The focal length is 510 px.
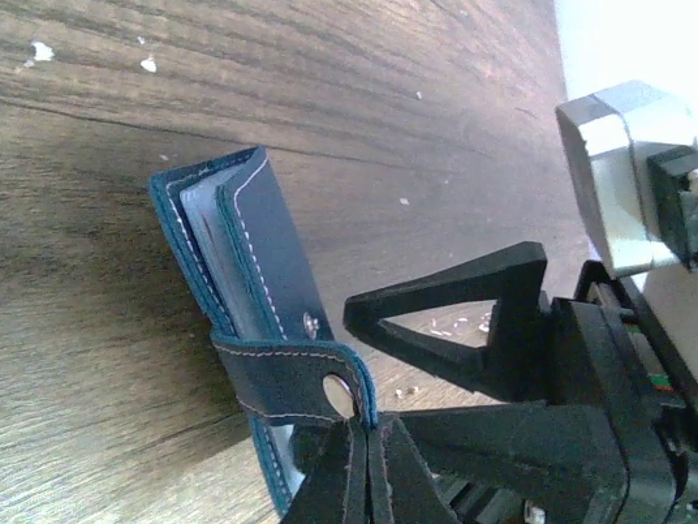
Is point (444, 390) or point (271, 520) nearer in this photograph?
point (271, 520)

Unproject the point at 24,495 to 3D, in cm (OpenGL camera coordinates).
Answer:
(-7.9, -5.7, -12.5)

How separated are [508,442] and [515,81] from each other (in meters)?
0.454

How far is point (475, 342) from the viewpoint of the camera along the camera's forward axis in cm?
34.5

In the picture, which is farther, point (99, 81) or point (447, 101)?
point (447, 101)

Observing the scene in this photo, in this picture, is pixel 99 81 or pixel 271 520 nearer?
pixel 99 81

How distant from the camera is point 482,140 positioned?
1.318 feet

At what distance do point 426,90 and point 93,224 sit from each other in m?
0.243

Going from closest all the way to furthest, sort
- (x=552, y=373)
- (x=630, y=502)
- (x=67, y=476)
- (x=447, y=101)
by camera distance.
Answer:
1. (x=630, y=502)
2. (x=67, y=476)
3. (x=552, y=373)
4. (x=447, y=101)

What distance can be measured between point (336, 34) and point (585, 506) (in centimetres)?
23.2

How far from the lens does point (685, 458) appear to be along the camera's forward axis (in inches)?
4.15

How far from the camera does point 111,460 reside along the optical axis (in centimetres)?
14.3

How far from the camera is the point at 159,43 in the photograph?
0.172m

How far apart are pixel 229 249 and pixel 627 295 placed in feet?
0.415

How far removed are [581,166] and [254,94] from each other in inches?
5.19

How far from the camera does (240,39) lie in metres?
0.202

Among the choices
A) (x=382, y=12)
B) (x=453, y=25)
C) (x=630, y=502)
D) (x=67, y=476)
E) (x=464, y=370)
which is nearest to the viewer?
(x=630, y=502)

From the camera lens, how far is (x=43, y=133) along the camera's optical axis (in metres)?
0.139

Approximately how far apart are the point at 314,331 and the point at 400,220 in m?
0.139

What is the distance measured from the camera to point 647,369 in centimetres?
13.1

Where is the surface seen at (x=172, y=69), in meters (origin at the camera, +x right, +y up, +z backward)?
(-0.060, 0.066, -0.175)

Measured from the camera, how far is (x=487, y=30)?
1.456ft

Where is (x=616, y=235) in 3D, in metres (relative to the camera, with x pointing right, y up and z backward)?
(0.065, 0.006, -0.121)
